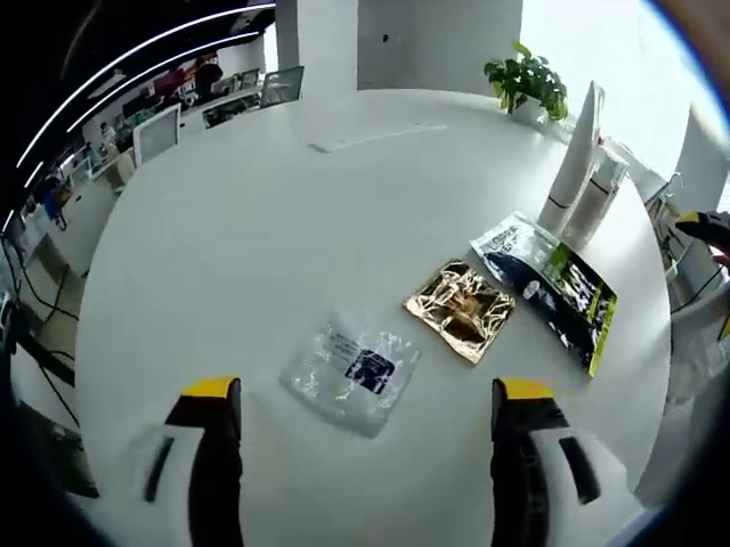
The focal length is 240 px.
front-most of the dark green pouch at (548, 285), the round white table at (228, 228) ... the dark green pouch
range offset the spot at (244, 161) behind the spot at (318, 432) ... 216 mm
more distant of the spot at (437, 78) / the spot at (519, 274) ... the spot at (437, 78)
